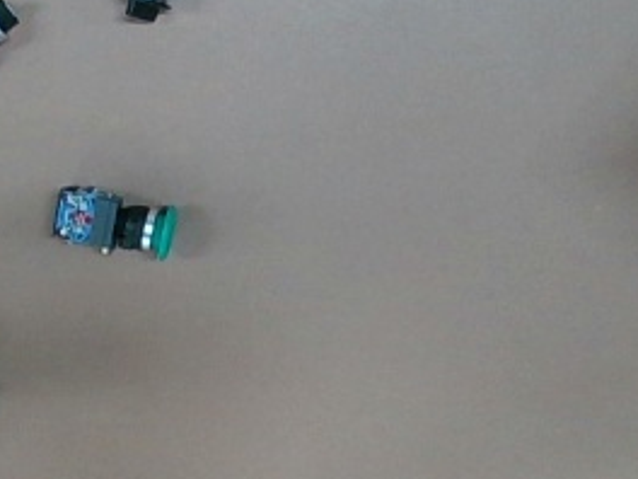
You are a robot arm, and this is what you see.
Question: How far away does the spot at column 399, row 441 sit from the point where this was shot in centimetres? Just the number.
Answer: 68.6

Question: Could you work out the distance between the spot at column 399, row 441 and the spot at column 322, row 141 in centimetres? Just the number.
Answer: 22.4

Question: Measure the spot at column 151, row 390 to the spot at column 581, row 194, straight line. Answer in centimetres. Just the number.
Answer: 32.7

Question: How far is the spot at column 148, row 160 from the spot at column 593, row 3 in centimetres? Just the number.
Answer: 31.0

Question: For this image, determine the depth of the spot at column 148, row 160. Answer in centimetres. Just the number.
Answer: 62.5

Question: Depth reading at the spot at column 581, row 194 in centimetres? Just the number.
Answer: 65.9

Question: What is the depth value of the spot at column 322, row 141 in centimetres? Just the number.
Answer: 63.4

